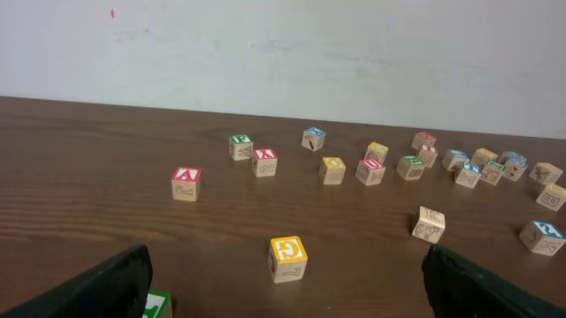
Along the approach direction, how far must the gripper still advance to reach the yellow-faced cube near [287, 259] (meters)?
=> 0.129m in the pointing direction.
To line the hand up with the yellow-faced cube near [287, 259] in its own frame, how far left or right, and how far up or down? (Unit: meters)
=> You'd move 0.003m to the right and 0.129m down.
